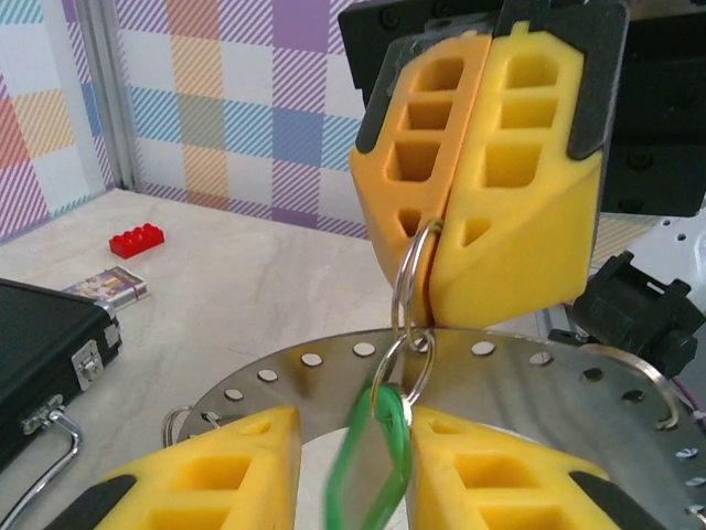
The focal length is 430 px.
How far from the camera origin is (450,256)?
0.252 feet

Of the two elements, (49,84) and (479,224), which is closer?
(479,224)

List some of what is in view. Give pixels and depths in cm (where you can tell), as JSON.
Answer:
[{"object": "keys", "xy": [395, 458], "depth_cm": 8.6}, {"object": "small wire ring", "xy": [410, 277]}]

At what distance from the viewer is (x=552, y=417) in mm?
95

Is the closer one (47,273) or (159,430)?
(159,430)

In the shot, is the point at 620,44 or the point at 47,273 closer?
the point at 620,44

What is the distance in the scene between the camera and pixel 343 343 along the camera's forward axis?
0.088 m

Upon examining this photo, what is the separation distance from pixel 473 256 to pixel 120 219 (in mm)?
707

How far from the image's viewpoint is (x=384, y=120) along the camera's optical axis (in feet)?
0.318

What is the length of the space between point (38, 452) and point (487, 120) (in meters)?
0.406

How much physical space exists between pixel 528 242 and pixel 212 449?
65 mm

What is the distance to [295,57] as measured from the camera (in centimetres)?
65.8

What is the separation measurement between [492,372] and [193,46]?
2.488 ft

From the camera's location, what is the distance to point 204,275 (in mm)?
564

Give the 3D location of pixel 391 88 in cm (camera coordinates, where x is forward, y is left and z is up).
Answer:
(10.1, -1.0, 4.2)

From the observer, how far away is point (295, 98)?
0.688 m

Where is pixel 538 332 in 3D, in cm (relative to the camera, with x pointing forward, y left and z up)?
(52.3, -23.3, -8.0)

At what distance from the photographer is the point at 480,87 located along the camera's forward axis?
0.299ft
